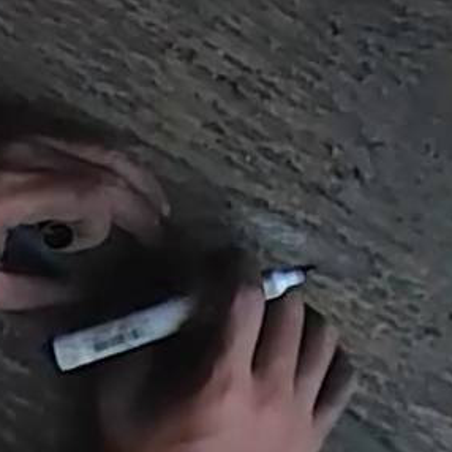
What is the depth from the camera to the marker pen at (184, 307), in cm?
45.2
